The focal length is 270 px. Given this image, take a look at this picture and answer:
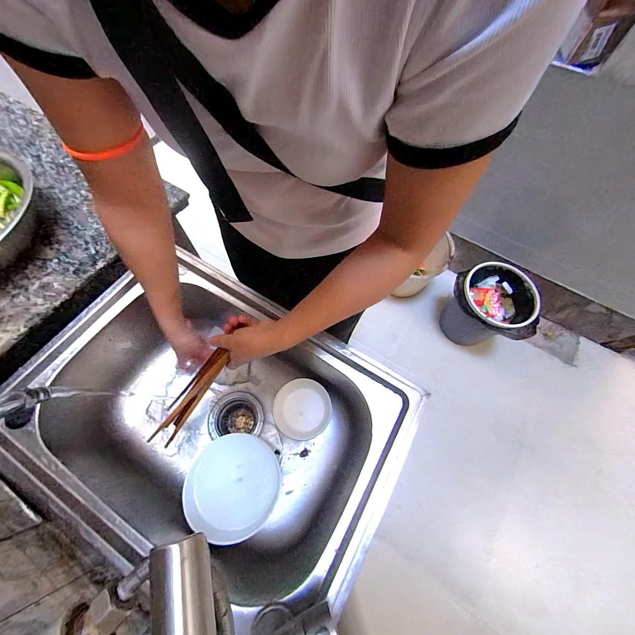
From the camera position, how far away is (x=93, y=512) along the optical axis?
339mm

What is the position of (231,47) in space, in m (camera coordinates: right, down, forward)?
(-0.046, -0.144, 0.146)

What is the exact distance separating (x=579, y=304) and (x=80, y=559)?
1.51 meters

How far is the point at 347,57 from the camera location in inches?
5.89

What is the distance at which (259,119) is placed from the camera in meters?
0.19

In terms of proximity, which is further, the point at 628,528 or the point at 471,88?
the point at 628,528

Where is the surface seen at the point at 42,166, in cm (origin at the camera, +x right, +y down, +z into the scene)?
(-56.1, -30.8, 55.7)

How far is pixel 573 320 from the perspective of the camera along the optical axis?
3.628 ft

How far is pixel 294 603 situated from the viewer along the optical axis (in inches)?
12.43

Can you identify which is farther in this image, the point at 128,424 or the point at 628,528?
the point at 628,528

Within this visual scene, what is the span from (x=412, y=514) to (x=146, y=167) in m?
1.26

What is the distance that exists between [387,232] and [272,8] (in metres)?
0.19

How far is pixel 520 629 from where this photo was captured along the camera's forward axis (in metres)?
0.79

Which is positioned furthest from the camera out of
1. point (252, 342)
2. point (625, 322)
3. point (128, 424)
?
point (625, 322)

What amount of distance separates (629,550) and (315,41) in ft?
5.02

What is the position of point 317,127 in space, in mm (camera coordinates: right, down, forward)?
(0, -130, 186)

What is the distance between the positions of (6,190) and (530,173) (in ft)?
5.14

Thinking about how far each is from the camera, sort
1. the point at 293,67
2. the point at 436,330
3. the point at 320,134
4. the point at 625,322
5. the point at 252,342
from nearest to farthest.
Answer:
the point at 293,67, the point at 320,134, the point at 252,342, the point at 625,322, the point at 436,330

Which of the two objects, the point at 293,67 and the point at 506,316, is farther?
the point at 506,316

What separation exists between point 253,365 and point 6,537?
37.9 cm

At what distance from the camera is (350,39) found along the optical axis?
0.14 m

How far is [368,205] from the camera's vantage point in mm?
366

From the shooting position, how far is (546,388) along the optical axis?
1122 mm
